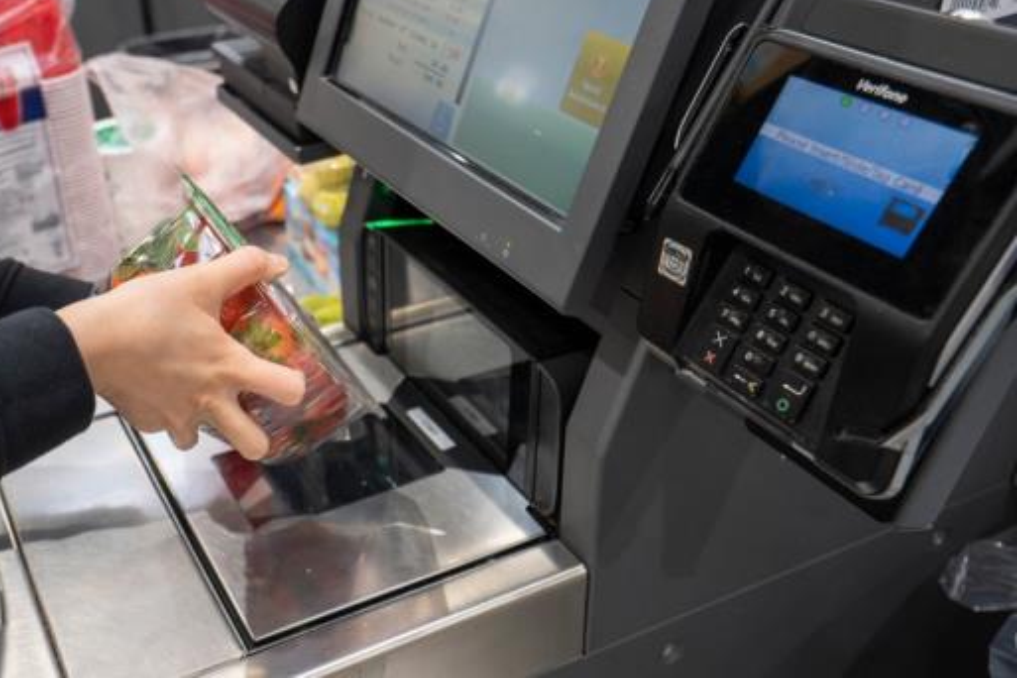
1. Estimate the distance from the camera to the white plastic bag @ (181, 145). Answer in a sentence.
From the viewpoint of this photo, the white plastic bag @ (181, 145) is 174.9 cm away.
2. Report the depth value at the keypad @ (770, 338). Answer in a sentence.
The range from the camera to the keypad @ (770, 338) is 70.0 cm.
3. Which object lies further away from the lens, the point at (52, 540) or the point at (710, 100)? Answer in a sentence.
Between the point at (710, 100) and the point at (52, 540), the one that lies farther from the camera is the point at (52, 540).
